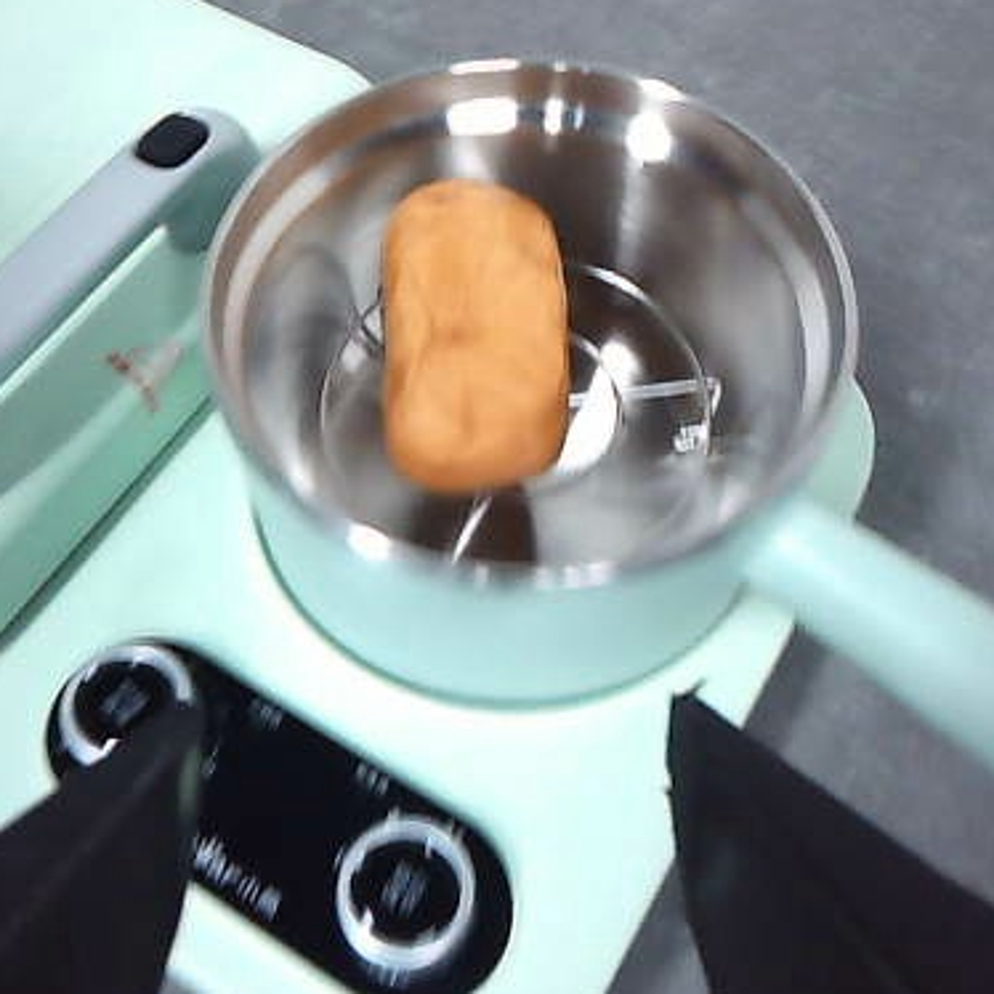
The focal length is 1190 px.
What do the fingertips have to move, sideways, up/down and forward/back, to reach the orange-brown potato? I need it in cm.
Expressed in the hand's own frame, the displacement to the orange-brown potato is 1.1 cm right, 0.0 cm up and 18.3 cm forward.
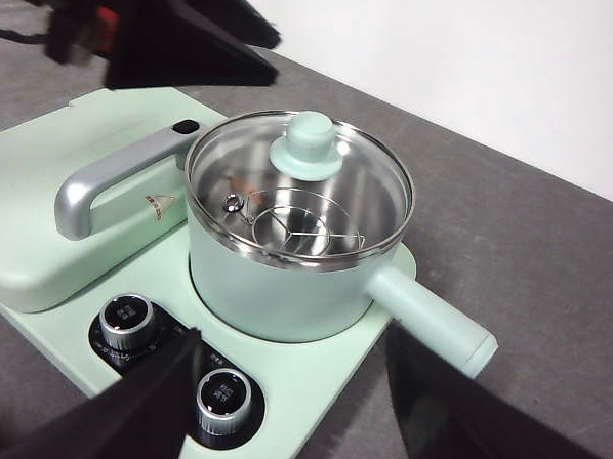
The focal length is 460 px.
What do the fingertips have to move, sideways, up/down and forward/back, to reach the lid knob at [303, 155]? I need it in cm.
Expressed in the hand's own frame, the displacement to the lid knob at [303, 155] is 0.6 cm right, 1.2 cm up and 18.4 cm forward.
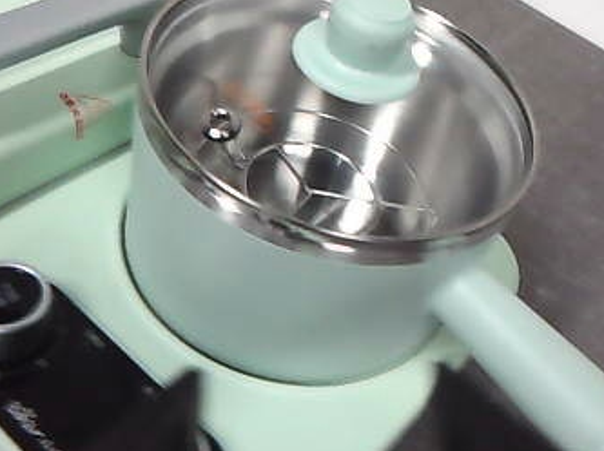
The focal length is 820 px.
What do the fingertips have to move, sideways, up/down and forward/back, to reach the lid knob? I need it in cm.
Expressed in the hand's own frame, the displacement to the lid knob is 1.4 cm right, 1.4 cm up and 18.3 cm forward.
